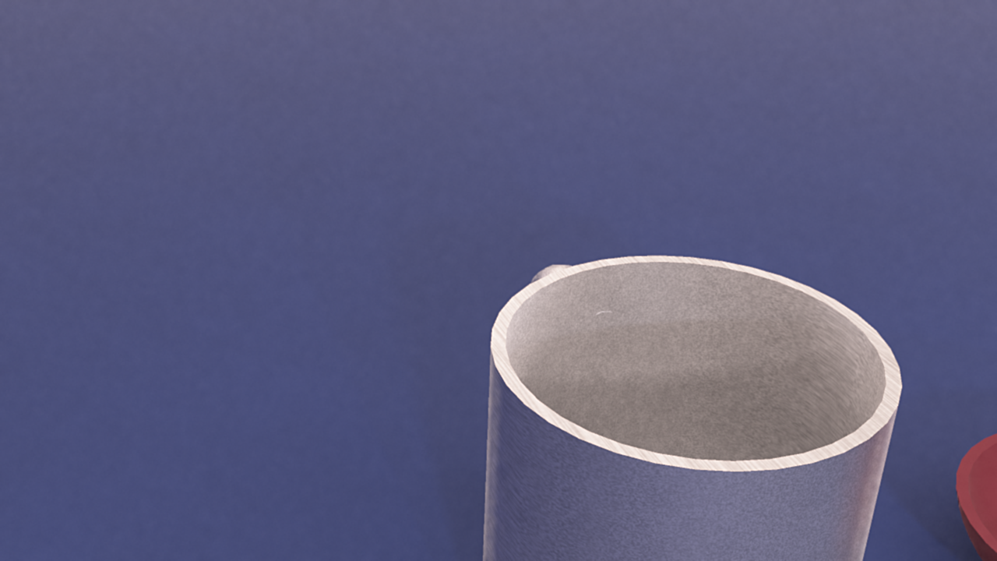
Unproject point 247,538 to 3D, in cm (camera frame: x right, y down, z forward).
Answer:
(-6.6, 6.8, 31.8)

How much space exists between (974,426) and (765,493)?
190mm

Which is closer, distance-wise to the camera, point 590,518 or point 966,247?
point 590,518

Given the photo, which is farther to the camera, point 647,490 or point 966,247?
point 966,247

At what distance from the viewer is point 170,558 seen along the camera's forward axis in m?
0.31

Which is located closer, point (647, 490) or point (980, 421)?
point (647, 490)

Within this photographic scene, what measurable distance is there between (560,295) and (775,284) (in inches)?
1.94

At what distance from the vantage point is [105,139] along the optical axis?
0.56 metres

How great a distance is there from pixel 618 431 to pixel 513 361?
2.02 inches

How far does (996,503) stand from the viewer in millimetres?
325

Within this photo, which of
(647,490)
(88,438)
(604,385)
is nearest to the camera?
(647,490)

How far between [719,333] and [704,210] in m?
0.23

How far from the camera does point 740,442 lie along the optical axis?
0.30m

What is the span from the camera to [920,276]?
0.46 metres

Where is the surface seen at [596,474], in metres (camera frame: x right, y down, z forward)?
(0.018, 0.035, 0.220)

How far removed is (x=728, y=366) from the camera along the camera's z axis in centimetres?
29.1

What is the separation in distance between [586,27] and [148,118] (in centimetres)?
28.7

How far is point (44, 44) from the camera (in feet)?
2.23

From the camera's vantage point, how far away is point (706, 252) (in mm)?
476

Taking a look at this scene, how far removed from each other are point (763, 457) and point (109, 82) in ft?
1.48

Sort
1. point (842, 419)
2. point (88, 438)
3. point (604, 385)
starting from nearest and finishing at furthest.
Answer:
1. point (842, 419)
2. point (604, 385)
3. point (88, 438)

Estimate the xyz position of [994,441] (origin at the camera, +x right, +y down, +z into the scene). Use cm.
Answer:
(13.4, 4.4, 32.7)

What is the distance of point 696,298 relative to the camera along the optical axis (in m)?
0.29
